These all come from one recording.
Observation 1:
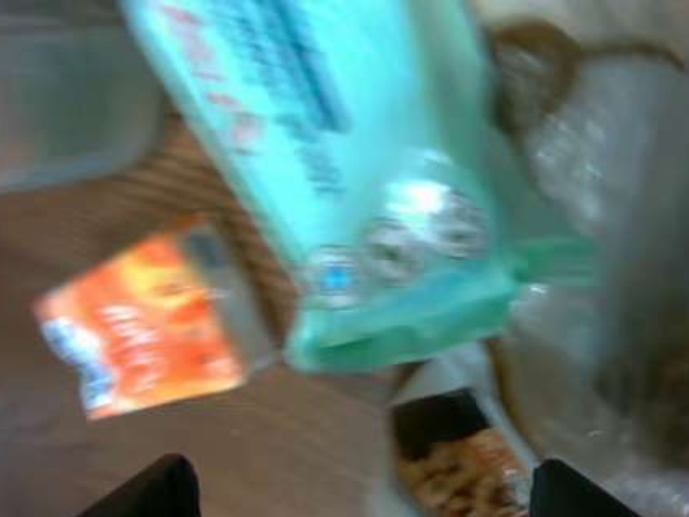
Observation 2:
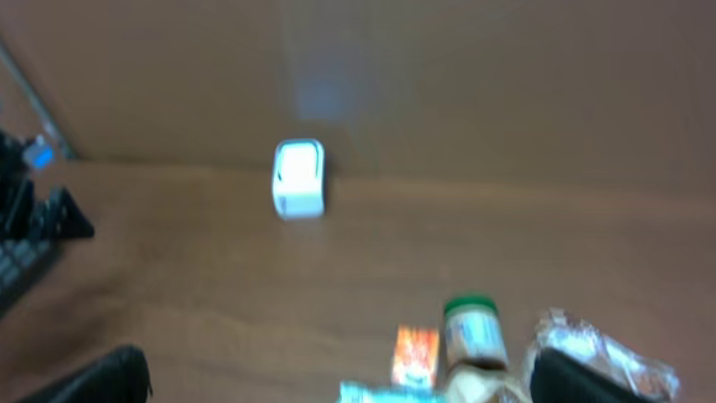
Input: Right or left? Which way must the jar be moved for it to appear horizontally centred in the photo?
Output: left
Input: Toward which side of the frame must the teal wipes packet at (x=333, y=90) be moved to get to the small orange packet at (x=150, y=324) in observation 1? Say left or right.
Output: left
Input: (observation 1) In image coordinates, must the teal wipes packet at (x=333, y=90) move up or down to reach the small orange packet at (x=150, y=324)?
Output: down
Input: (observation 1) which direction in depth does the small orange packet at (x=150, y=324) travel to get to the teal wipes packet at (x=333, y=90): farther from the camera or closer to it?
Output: closer
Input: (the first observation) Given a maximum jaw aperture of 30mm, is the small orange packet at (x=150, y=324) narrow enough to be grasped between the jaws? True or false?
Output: false
